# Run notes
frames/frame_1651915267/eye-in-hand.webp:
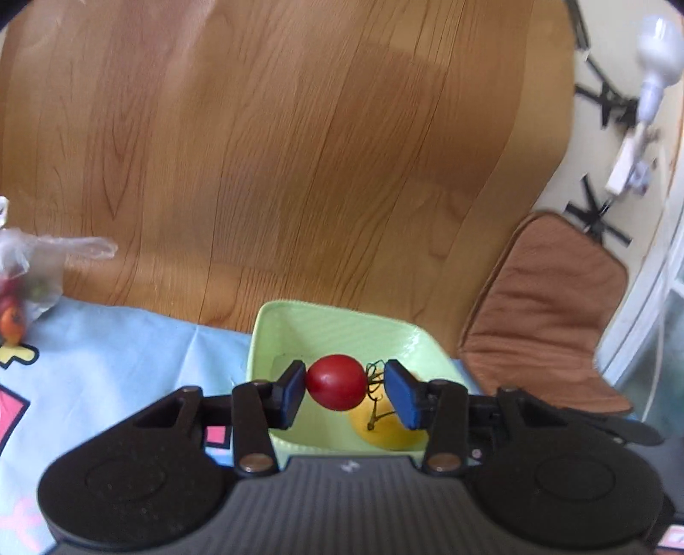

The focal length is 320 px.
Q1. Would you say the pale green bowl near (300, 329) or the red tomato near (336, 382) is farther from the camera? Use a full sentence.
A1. From the camera's viewpoint, the farther of the pale green bowl near (300, 329) and the red tomato near (336, 382) is the pale green bowl.

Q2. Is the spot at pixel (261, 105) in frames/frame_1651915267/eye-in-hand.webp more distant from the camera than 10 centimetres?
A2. yes

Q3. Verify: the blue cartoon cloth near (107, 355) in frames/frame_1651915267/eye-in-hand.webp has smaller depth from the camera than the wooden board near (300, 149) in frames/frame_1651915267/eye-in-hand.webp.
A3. yes

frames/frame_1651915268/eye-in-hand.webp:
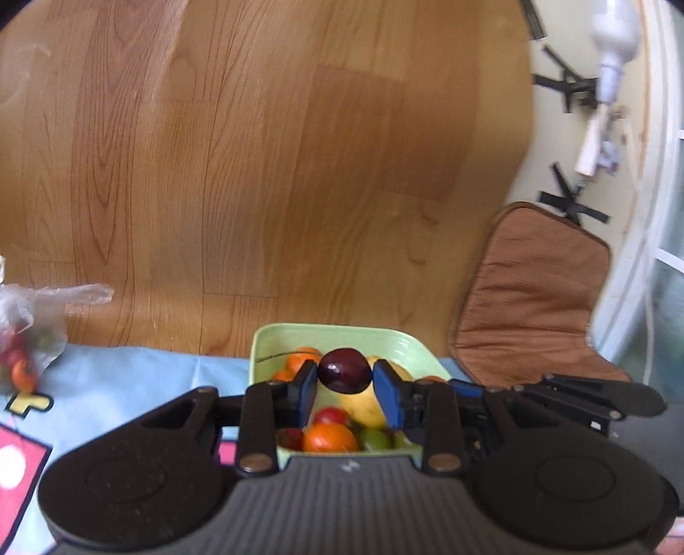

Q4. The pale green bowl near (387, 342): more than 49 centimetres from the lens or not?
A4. no

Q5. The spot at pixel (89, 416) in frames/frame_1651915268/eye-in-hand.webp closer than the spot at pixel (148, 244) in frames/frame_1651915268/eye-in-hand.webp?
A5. yes

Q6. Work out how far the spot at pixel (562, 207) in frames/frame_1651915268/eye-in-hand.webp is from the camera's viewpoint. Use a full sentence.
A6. The distance from the camera to the spot at pixel (562, 207) in frames/frame_1651915268/eye-in-hand.webp is 40.8 centimetres.

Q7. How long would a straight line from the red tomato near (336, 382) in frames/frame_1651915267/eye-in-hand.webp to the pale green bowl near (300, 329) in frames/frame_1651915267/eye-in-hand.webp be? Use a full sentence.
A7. The Euclidean distance from the red tomato near (336, 382) in frames/frame_1651915267/eye-in-hand.webp to the pale green bowl near (300, 329) in frames/frame_1651915267/eye-in-hand.webp measures 17.2 centimetres.

